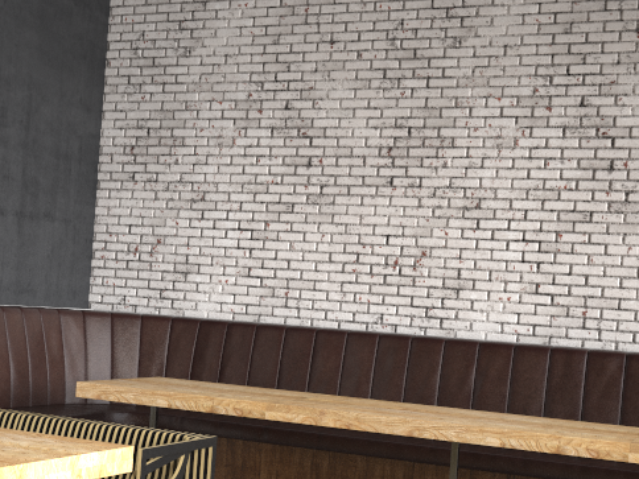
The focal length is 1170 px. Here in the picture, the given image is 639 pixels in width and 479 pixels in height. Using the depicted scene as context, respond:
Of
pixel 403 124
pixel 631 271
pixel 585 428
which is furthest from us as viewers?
pixel 403 124

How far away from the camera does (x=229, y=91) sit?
880cm

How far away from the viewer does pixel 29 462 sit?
3332 millimetres

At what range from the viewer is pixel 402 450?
7074 millimetres

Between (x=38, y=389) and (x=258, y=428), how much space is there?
58.4 inches

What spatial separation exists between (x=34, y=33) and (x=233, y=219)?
197 centimetres

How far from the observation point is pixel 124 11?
915cm

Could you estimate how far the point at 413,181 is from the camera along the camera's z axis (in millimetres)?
8246

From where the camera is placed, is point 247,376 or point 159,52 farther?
point 159,52

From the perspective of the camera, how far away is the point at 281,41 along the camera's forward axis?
28.5ft

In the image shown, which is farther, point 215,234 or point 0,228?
point 215,234

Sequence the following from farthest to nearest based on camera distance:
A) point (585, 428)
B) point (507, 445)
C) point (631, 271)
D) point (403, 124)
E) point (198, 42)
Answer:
point (198, 42) > point (403, 124) > point (631, 271) > point (585, 428) > point (507, 445)

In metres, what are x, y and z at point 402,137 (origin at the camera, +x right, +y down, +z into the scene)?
(0.56, -0.70, 8.30)

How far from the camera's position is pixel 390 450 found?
710 cm

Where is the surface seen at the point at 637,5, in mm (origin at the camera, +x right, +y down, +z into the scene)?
(2011, -1488, 7838)

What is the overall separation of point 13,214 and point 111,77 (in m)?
1.62

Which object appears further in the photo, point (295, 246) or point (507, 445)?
point (295, 246)

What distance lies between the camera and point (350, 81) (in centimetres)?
846

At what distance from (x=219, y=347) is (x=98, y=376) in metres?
0.88

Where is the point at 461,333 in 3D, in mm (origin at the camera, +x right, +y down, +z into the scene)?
(950, 636, 8044)

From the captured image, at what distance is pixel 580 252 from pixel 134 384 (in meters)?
3.07

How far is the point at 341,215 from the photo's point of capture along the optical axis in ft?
27.6

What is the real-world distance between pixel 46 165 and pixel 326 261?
216 cm
